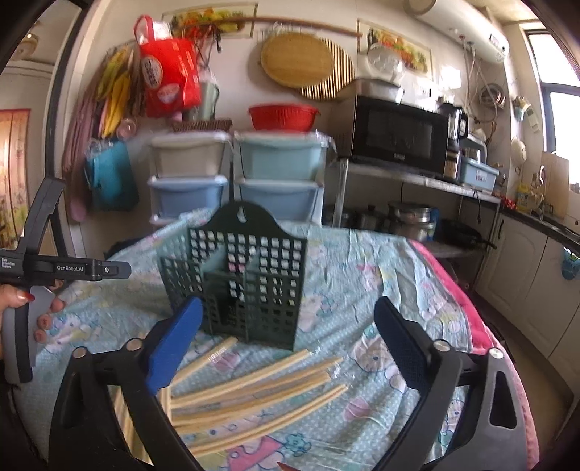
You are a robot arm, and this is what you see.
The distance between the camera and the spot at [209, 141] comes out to 0.716 meters.
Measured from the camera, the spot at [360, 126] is 0.727 meters away.
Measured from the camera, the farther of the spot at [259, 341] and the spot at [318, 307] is the spot at [318, 307].
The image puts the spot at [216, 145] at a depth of 0.746 meters.
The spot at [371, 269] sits 0.461 meters from the camera.
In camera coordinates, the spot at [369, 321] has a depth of 0.305 meters.
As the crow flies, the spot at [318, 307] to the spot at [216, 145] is 0.688 meters.
